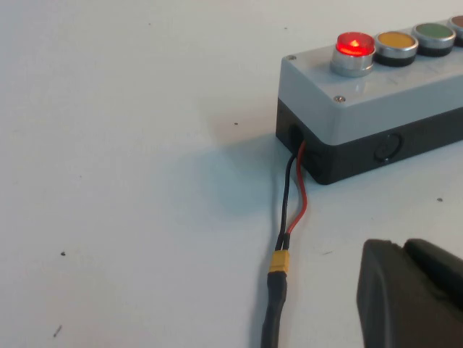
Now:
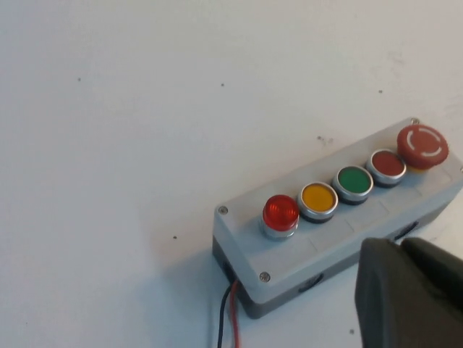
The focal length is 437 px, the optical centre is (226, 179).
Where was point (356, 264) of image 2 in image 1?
[437, 151]
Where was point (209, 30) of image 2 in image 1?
out of view
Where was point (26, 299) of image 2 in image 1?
[83, 161]
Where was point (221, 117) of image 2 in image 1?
[285, 46]
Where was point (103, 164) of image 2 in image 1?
[167, 74]
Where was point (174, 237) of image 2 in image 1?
[235, 123]
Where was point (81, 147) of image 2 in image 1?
[147, 63]
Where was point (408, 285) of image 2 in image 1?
on the gripper
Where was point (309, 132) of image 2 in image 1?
hidden
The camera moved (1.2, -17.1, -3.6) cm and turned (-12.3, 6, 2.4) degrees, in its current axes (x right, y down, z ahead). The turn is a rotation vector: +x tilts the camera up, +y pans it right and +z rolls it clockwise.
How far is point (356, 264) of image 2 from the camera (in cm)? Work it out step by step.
In image 1: (437, 151)
Lens distortion: small
Without the rotation = (437, 151) rotated by (12.3, -6, -2.4) degrees = (387, 49)
Shift in y = 49 − 264 = -215 px
Pixels from centre = 49 − 179 = -130 px
Depth = (focal length × move down − pixels from centre × move ahead) ÷ shift = (437 × (-17.1) − (-130) × (-3.6)) ÷ (-215) = (-7472.7 − 468) ÷ (-215) = -7940.7 ÷ (-215) = 36.9 cm
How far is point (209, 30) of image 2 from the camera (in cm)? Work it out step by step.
In image 1: out of view, so can't triangulate
Estimated depth ≈ 53.7 cm
